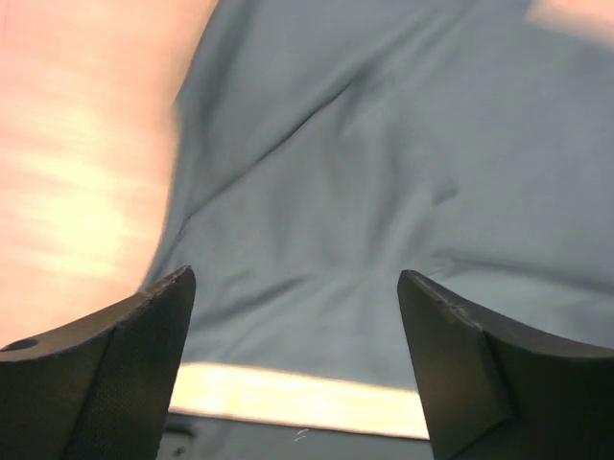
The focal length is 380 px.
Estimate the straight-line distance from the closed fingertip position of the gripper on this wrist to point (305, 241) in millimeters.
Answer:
123

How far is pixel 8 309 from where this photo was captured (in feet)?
0.816

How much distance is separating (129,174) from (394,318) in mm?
220

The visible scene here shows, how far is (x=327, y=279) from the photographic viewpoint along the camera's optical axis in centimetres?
28.2

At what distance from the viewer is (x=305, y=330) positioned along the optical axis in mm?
289

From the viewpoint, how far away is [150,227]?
0.252 m

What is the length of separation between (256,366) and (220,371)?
0.091 ft

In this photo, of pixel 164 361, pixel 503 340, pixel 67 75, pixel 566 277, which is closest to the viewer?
pixel 503 340

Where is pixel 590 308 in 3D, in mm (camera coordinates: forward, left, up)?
(329, -250, -67)

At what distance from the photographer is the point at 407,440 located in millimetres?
331

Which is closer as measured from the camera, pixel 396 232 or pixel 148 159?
pixel 148 159

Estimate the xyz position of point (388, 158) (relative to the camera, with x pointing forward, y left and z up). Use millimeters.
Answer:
(267, -57, 52)

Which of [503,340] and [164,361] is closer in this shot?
[503,340]

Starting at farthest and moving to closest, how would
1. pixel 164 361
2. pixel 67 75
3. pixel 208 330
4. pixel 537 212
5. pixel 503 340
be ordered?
pixel 537 212
pixel 208 330
pixel 67 75
pixel 164 361
pixel 503 340

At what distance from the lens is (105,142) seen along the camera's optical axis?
0.770 ft

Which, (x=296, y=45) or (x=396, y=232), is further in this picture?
(x=396, y=232)

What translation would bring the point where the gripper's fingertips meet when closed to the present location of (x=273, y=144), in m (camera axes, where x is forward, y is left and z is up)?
(0.103, 0.019, 0.077)

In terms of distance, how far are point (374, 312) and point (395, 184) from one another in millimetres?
101

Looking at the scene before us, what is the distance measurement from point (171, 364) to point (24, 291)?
0.190 m

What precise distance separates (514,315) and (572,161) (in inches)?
5.22

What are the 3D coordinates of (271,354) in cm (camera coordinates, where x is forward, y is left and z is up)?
(28.9, 2.8, -9.4)

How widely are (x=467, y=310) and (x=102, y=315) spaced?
0.097 m

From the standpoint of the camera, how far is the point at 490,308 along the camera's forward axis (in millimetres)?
312

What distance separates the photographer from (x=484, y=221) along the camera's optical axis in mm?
291

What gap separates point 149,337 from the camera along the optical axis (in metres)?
0.105

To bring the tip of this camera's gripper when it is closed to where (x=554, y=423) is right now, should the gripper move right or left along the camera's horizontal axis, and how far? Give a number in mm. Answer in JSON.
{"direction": "right", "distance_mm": 45}

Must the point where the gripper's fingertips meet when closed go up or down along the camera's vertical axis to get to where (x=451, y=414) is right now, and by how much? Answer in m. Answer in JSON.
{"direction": "down", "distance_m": 0.031}
